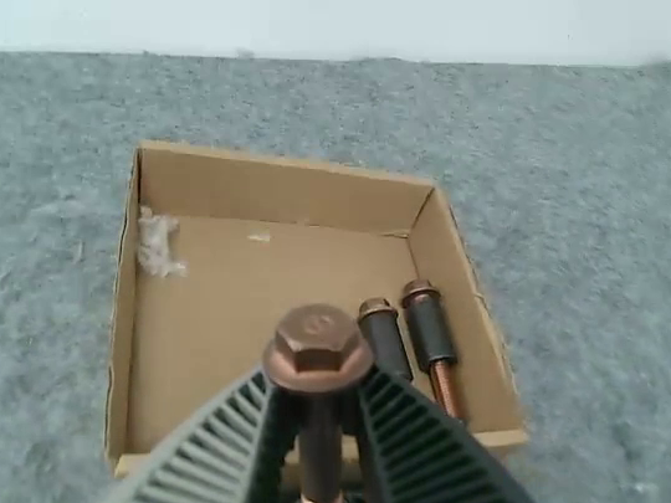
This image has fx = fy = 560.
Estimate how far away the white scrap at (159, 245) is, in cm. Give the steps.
Actual span ≈ 3.1 cm
Edges: (155, 213), (163, 277)
Apparent span = √((163 − 155)² + (277 − 213)²) = 64 px
Distance = focal length × actual span / apparent span = 560 × 3.1 / 64 = 27.1 cm
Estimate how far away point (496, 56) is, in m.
0.521
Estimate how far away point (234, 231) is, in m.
0.297
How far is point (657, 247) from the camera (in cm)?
39.8
